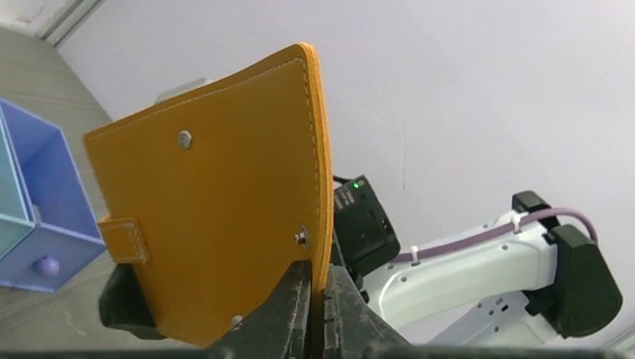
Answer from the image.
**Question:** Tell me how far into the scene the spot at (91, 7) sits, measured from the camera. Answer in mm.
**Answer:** 854

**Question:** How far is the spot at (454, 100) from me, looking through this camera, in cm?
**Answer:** 79.1

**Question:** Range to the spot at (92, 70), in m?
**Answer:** 0.861

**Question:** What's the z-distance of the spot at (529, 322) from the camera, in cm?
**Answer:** 44.9

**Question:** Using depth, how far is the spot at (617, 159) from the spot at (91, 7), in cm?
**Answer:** 90.4

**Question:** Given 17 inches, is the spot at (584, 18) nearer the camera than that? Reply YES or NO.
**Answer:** NO

